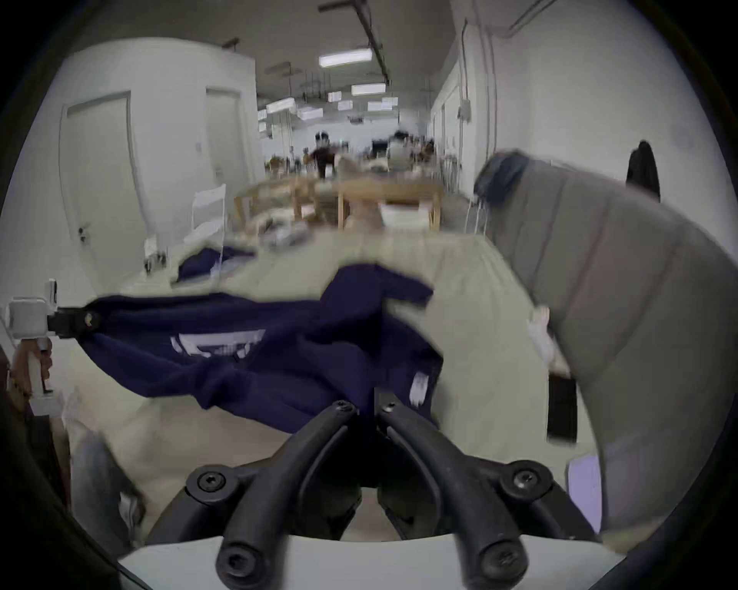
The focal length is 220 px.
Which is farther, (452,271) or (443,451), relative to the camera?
(452,271)

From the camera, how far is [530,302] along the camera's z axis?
1.492 feet

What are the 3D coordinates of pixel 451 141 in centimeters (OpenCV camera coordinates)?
(138.0, -259.7, 291.9)

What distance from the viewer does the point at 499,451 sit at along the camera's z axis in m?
0.22

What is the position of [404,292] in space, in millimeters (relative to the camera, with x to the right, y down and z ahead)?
(82, -8, 493)

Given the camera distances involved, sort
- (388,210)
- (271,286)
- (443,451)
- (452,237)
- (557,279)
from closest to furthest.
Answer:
(443,451), (557,279), (271,286), (452,237), (388,210)

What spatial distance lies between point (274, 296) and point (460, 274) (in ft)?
1.66

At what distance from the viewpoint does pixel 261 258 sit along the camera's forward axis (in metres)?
0.72

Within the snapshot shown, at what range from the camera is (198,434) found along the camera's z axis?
9.49 inches

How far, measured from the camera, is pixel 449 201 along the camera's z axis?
302.8cm

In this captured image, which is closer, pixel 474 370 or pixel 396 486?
pixel 396 486

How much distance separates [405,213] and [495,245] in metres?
0.57

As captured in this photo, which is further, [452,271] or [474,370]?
[452,271]

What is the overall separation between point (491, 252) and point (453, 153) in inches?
129.44

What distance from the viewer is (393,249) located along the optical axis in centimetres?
70.9

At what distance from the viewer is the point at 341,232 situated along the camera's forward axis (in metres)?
0.86

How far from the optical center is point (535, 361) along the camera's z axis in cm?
32.8

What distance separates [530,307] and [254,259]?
876 mm

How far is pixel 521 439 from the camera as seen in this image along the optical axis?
0.738 ft

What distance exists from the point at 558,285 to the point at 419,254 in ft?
1.38

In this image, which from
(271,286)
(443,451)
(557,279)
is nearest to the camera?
(443,451)

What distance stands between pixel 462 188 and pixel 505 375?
11.560ft

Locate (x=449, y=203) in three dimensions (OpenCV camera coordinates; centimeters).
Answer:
(120.5, -137.1, 293.5)
